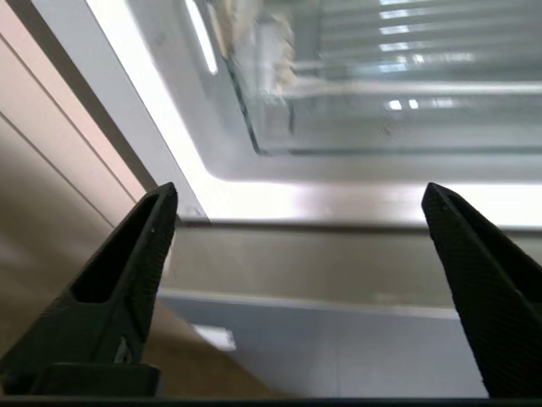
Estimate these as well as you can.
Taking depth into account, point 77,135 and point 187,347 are 87.1 centimeters apart.
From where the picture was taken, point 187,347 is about 102.5 centimeters away.
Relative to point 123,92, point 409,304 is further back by 3.8 centimeters.
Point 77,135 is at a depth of 29.0 centimeters.
